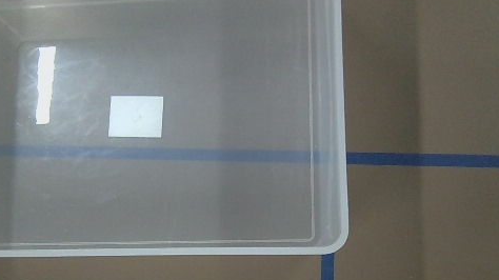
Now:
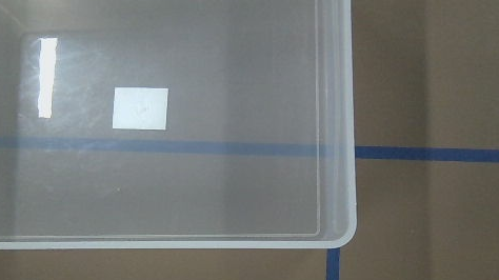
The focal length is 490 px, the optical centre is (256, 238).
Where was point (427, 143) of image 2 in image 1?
[419, 149]
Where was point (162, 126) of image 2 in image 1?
[158, 134]
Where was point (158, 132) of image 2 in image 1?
[154, 139]
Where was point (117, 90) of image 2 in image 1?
[113, 98]
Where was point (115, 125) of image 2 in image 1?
[111, 133]
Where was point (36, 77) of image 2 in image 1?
[33, 86]
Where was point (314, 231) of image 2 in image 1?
[308, 236]
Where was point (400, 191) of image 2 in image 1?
[393, 196]
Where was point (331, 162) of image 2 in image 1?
[324, 168]
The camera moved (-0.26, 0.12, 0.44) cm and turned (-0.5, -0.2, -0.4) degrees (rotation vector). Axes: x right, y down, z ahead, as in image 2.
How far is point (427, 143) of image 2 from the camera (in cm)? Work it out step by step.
In image 1: (419, 149)
Lens distortion: small
Corrected for the turn = (419, 149) rotated by (0.5, 0.2, 0.4) degrees = (422, 146)
Parallax in x = 422 − 427 = -5 px, too small to triangulate
Depth ≈ 38.2 cm
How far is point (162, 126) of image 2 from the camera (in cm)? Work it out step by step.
In image 1: (158, 134)
Lens distortion: small
Corrected for the turn = (158, 134) rotated by (0.5, 0.2, 0.4) degrees = (160, 129)
Parallax in y = 129 − 126 = 3 px, too small to triangulate
Depth ≈ 39.8 cm
